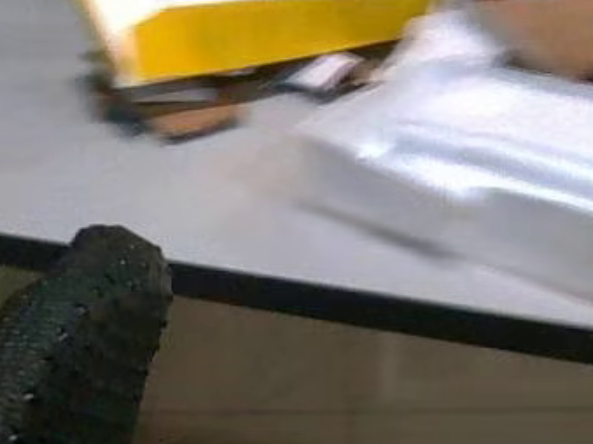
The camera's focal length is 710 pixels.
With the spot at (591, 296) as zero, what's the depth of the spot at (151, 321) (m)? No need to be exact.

roughly -0.11 meters

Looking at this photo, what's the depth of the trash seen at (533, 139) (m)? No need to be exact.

roughly 0.23 meters

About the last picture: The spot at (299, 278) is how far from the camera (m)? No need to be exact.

roughly 0.23 meters

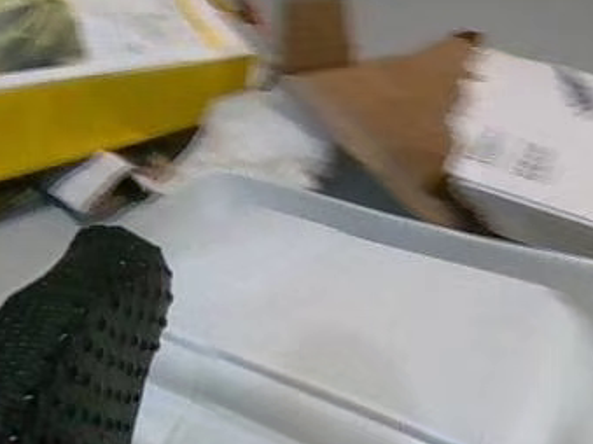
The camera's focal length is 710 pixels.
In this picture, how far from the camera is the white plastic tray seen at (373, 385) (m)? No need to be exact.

roughly 0.14 meters

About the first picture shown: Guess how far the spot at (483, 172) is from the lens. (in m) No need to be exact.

roughly 0.22 meters

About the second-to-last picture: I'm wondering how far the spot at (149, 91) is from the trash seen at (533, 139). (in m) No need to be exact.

roughly 0.18 meters

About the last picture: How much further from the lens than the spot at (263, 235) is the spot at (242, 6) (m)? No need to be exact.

roughly 0.14 meters

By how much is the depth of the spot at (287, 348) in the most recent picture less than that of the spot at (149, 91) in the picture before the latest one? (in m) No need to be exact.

0.17 meters

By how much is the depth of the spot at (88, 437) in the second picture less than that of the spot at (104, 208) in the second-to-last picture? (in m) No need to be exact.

0.19 meters

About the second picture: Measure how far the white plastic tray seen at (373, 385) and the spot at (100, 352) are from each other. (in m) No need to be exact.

roughly 0.08 meters

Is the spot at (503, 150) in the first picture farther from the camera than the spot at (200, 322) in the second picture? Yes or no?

yes

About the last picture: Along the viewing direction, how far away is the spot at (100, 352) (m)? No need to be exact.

roughly 0.08 meters

